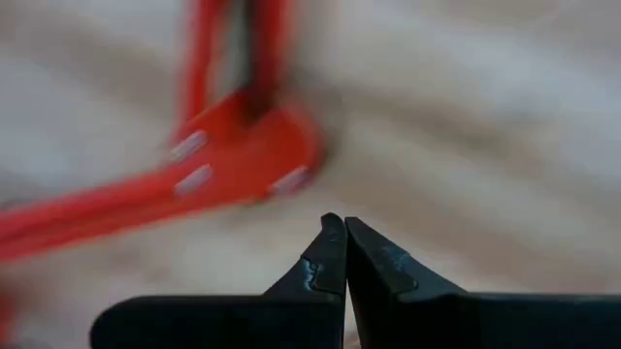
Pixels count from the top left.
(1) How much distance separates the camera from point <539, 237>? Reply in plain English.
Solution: Roughly 4.9 inches from the viewpoint.
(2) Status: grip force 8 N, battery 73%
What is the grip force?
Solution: The grip force is 8 N.
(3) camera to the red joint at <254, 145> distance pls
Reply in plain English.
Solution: I'd say 5.3 inches.
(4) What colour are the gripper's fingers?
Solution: The gripper's fingers are black.
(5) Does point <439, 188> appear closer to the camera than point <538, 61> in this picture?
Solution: no
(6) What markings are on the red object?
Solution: Small pale patches
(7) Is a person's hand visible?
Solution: No, none is visible.
